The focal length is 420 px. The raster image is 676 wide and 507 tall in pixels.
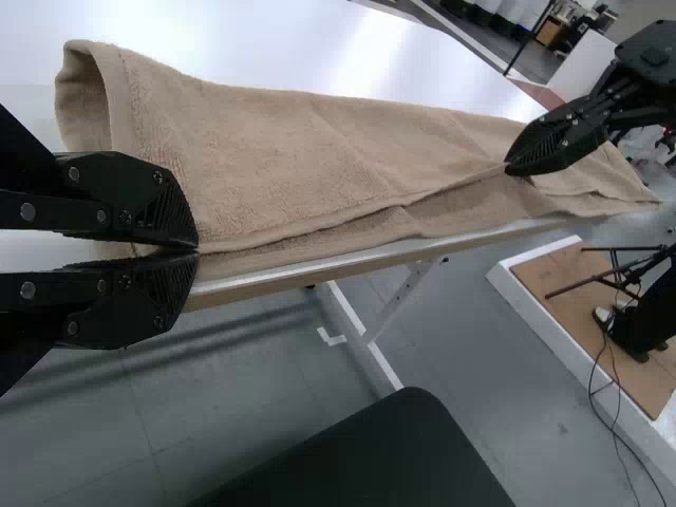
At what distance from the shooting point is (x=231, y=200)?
9.46 inches

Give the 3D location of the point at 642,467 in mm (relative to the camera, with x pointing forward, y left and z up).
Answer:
(1393, -1035, -739)

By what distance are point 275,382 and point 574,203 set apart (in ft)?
2.707

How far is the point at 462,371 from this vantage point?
136.4 cm

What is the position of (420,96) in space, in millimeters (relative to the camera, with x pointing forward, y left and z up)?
(566, -114, 209)

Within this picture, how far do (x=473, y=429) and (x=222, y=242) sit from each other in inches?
48.57

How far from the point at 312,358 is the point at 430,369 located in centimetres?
40.9

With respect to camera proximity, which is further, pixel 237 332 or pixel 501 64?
pixel 501 64

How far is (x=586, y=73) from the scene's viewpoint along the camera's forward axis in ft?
18.759

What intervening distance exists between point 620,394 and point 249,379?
132.7 cm

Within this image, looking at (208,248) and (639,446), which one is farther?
(639,446)

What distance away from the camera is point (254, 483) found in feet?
1.917

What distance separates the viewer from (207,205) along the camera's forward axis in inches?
9.04

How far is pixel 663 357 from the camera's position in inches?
68.81

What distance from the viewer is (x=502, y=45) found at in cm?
719.8

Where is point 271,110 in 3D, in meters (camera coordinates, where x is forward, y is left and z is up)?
(0.313, 0.049, 0.105)

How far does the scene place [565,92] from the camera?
19.696ft

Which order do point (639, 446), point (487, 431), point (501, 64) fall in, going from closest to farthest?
point (487, 431), point (639, 446), point (501, 64)

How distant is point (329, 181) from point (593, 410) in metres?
1.642

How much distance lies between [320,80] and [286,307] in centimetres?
86.9

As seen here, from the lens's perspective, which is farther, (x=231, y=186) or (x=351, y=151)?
(x=351, y=151)

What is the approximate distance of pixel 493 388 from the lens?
1.369 metres

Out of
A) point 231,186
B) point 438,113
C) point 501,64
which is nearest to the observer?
point 231,186
